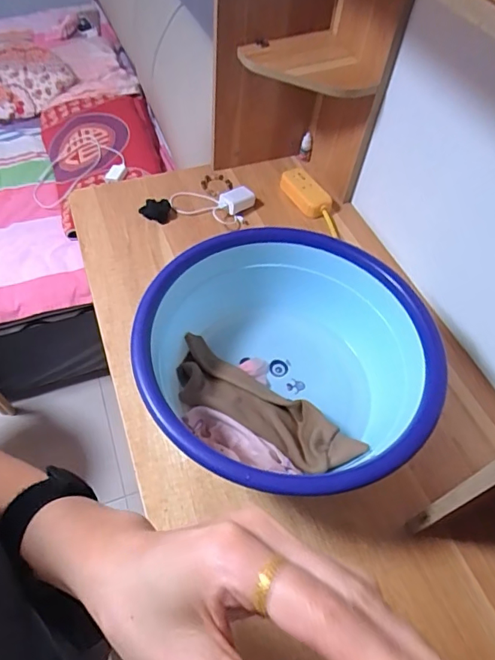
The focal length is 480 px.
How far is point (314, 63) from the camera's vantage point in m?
0.815

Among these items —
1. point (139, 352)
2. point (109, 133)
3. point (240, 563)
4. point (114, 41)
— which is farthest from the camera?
point (114, 41)

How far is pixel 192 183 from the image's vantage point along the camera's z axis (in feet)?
3.314

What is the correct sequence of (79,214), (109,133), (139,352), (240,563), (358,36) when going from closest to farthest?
1. (240,563)
2. (139,352)
3. (358,36)
4. (79,214)
5. (109,133)

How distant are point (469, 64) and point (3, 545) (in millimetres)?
864

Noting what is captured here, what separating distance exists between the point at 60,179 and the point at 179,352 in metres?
1.103

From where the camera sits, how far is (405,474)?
68.0cm

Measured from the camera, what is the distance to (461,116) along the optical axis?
2.677 ft

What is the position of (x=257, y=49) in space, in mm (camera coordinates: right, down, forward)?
(16, -492, 816)

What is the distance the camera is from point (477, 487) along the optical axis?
48.2cm

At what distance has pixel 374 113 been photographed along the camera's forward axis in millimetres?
834

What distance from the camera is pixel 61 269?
1.280 metres

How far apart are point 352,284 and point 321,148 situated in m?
0.426

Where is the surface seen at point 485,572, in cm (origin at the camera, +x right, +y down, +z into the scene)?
(28.7, 29.3, 60.7)

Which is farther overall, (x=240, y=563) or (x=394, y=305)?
(x=394, y=305)

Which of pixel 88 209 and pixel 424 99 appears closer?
pixel 424 99

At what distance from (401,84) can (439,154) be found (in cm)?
15.5

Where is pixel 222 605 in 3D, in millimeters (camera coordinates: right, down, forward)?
(-9, 98, 174)

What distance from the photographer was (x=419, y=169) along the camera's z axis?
2.974ft

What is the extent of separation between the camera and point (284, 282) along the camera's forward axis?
75.0 centimetres

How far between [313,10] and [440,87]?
0.258 metres

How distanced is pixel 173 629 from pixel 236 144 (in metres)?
0.958

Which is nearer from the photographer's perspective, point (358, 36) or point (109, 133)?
point (358, 36)
